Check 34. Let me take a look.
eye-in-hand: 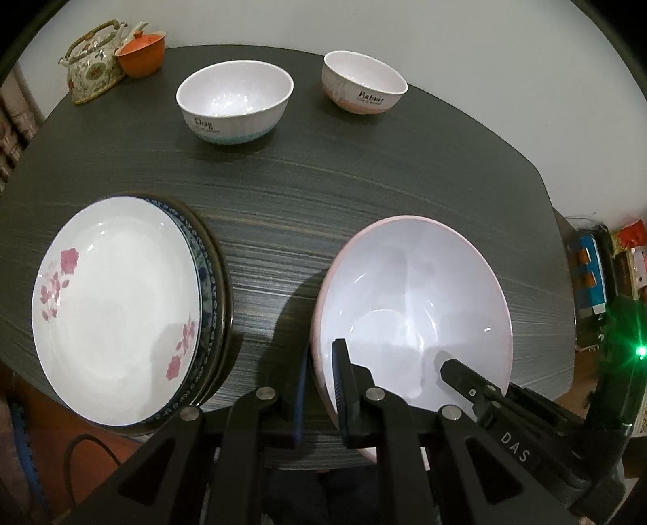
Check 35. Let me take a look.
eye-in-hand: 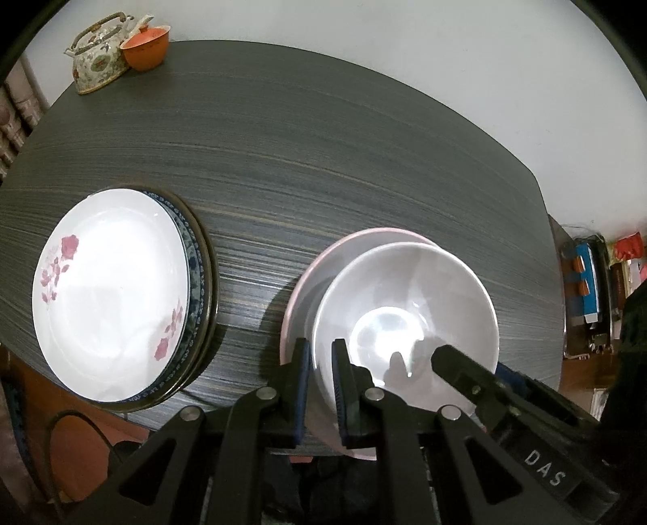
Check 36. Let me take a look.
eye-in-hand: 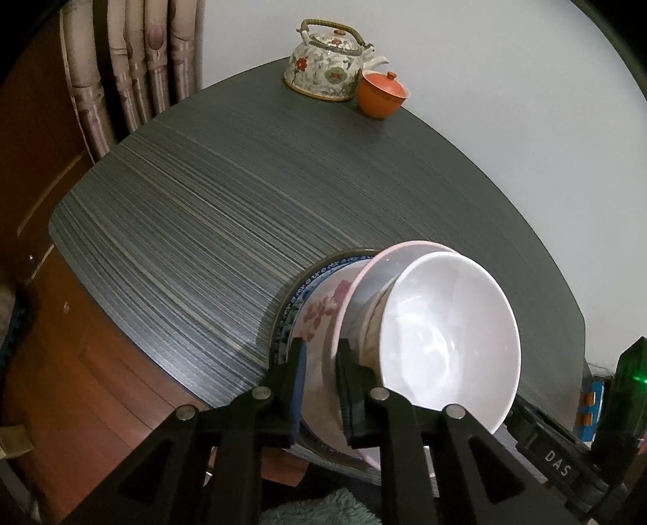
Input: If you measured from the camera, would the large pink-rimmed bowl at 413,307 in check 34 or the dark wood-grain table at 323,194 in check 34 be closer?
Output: the large pink-rimmed bowl
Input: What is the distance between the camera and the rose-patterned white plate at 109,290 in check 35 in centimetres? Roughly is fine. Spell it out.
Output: fifteen centimetres
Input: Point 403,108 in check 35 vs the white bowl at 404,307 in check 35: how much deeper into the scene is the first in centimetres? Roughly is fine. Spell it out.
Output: sixteen centimetres
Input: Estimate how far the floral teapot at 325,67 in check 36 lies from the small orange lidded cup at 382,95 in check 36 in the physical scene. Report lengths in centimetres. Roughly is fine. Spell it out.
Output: ten centimetres
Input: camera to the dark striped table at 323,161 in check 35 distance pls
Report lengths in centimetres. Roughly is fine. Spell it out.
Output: twenty-five centimetres
